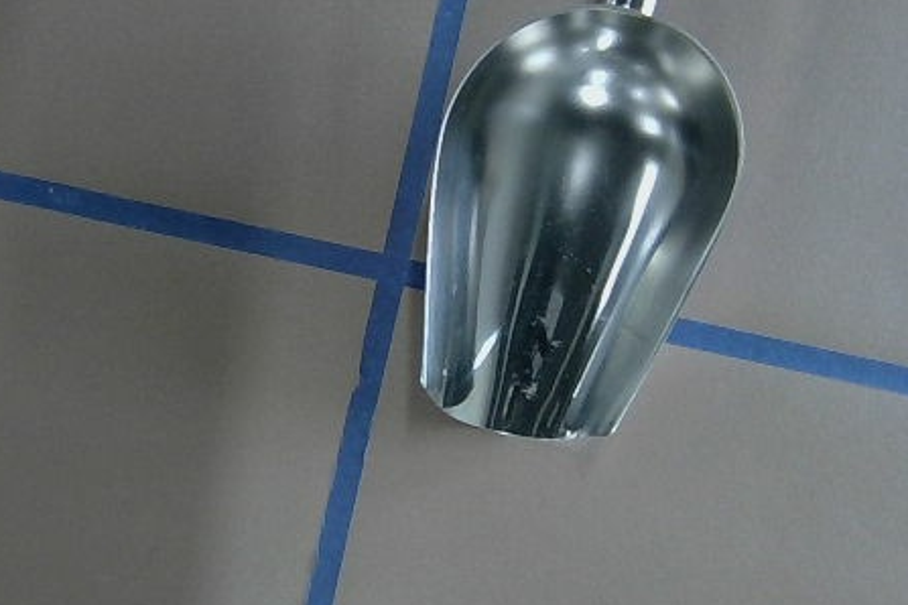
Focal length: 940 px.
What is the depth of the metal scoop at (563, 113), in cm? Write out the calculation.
Physical span ≈ 9.0 cm
Endpoints: (466, 77), (735, 176)
Apparent span = sqrt((735 - 466)^2 + (176 - 77)^2) = 287 px
Distance = focal length * physical span / apparent span = 940 * 9.0 / 287 = 29.5 cm
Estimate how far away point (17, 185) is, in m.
0.333
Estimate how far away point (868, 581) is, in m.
0.339
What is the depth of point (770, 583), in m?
0.339
